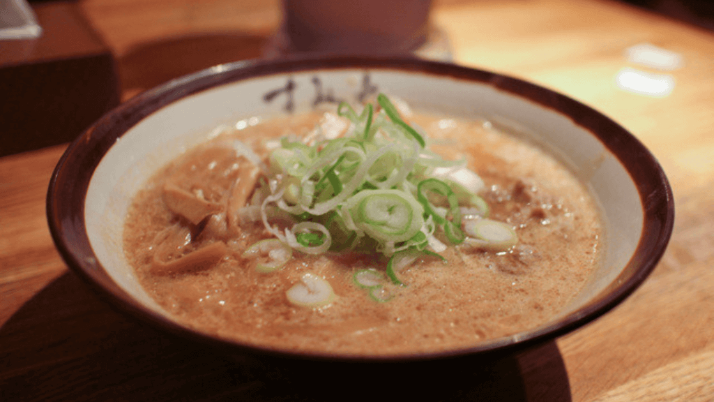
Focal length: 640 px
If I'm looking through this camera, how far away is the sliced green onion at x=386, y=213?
It's roughly 209 millimetres from the lens.
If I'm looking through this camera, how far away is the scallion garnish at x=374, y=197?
It's roughly 210 millimetres from the lens.
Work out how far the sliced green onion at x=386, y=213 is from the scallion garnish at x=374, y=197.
Around 7 millimetres, point to point.
